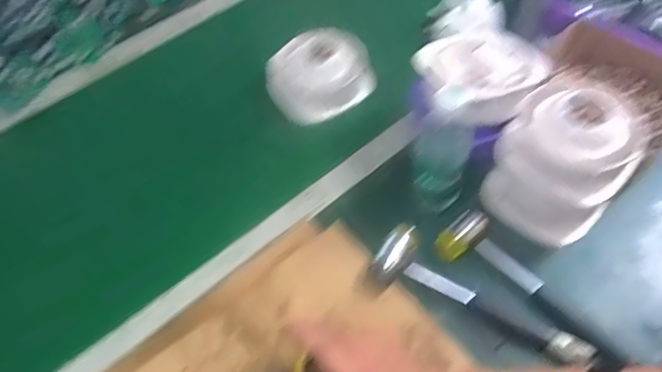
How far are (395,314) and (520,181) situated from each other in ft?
0.71

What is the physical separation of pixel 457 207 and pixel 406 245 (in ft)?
0.25

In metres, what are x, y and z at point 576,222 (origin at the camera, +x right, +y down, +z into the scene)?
(0.289, 0.042, 0.616)

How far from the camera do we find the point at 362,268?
0.63m

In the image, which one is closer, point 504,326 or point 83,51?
point 504,326

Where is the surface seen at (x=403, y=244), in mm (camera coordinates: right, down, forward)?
(85, 68, 611)

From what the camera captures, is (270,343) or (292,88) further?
(292,88)

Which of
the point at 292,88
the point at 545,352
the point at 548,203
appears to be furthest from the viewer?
the point at 292,88

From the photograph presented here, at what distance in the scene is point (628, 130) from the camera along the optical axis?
1.923 feet

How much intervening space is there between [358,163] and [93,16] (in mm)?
529

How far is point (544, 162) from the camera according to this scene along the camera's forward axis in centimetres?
60.0

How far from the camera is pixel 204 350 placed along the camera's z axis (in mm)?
580

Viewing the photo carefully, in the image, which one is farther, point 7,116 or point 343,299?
point 7,116

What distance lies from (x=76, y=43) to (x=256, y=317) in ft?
1.86

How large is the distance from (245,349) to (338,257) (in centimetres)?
15.1

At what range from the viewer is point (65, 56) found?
84.8 cm

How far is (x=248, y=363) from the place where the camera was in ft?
1.87

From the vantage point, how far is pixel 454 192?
2.023 ft

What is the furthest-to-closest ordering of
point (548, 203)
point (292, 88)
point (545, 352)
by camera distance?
1. point (292, 88)
2. point (548, 203)
3. point (545, 352)

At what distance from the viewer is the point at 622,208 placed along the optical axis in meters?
0.67

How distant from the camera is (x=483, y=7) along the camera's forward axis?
0.87 m

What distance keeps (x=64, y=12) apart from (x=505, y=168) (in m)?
0.74

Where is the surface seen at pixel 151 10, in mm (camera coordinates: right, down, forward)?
(-313, -306, 914)
